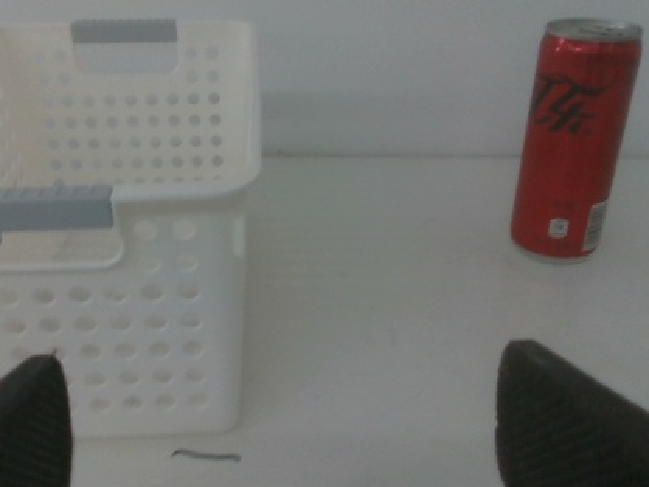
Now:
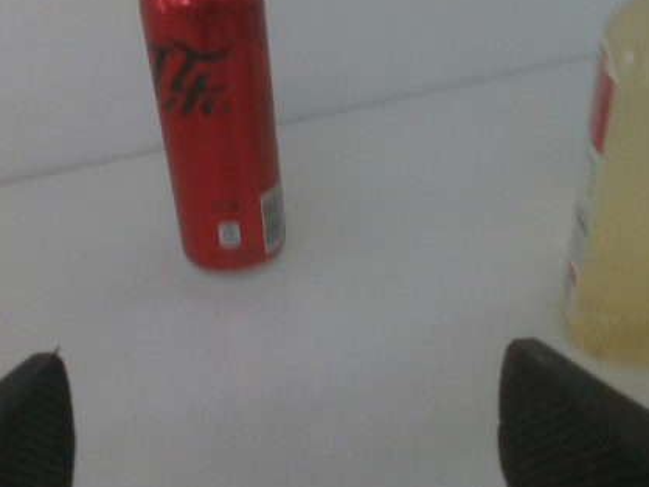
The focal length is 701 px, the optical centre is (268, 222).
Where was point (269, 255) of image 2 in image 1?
[583, 252]
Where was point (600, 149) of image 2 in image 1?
out of view
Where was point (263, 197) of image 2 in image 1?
[594, 206]
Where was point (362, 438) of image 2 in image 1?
[645, 394]
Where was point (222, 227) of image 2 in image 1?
[554, 221]
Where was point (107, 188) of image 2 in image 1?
[442, 176]
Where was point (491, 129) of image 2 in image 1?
out of view
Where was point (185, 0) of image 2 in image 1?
[580, 48]
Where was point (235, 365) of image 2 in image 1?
[544, 322]
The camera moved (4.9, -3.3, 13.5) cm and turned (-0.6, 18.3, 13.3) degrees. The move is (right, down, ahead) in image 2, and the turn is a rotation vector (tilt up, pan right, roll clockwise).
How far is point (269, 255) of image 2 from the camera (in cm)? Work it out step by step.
Same point in image 1: (583, 252)
Lens distortion: small
With the camera's turn undone = (583, 252) rotated by (0.6, -18.3, -13.3) degrees = (340, 200)
Parallax in x = 340 - 269 = 71 px
Pixels from centre = 340 - 268 = 72 px
Depth = (focal length · move right - pixels from centre · move ahead) / parallax = (701 · 4.9 - 72 · 13.5) / 71 = (3434.9 - 972) / 71 = 2462.9 / 71 = 34.7 cm
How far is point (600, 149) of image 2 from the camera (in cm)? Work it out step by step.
Same point in image 1: out of view, so can't triangulate
Depth by eye ≈ 26.6 cm
